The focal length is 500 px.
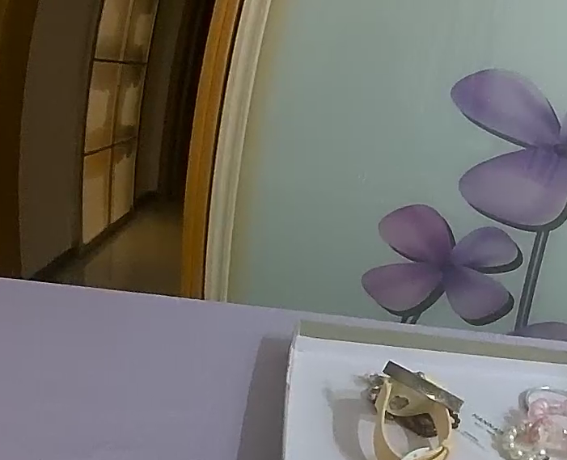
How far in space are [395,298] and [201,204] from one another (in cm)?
36.6

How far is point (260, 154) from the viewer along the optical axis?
789mm

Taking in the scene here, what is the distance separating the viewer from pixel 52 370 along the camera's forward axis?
0.354 metres

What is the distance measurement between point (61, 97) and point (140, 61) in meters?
1.121

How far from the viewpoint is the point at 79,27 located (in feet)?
6.962

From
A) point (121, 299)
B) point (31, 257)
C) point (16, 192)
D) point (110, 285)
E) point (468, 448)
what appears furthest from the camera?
point (110, 285)

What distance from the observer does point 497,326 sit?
83.8cm

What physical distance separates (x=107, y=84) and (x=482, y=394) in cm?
278.1

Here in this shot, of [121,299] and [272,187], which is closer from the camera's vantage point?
[121,299]

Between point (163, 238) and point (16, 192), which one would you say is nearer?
point (16, 192)

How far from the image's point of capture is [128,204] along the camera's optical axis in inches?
135.80

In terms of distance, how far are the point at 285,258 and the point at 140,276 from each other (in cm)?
192.1

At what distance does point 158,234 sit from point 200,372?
298.1 cm

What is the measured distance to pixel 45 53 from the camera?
72.57 inches

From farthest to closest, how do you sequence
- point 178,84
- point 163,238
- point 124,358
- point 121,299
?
point 178,84 → point 163,238 → point 121,299 → point 124,358

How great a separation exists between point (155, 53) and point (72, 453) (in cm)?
348.7

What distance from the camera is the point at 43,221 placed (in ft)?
7.083

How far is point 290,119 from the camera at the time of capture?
771 millimetres

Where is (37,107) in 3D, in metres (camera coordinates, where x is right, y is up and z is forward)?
(-1.075, 0.554, 1.904)

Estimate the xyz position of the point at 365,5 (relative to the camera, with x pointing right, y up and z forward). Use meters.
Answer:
(0.103, 0.353, 0.714)

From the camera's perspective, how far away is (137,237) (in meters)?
3.181

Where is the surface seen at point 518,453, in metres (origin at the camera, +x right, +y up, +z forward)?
(0.156, -0.151, 0.283)

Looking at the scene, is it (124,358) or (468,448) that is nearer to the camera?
(468,448)
